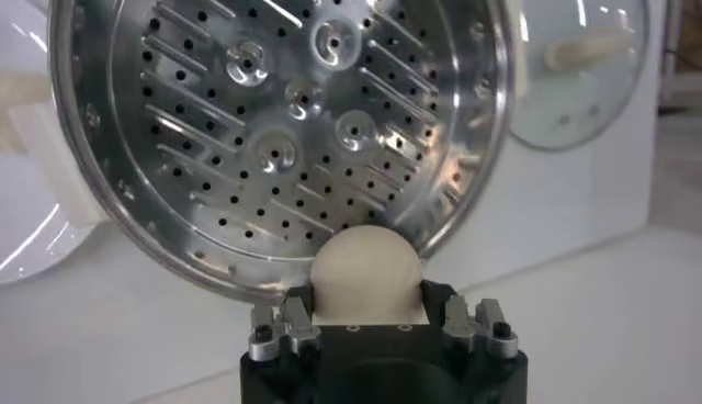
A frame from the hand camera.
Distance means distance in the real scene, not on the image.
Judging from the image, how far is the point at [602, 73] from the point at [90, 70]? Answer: 63.9 cm
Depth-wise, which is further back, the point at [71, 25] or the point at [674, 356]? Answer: the point at [674, 356]
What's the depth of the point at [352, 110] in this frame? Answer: 31.5 cm
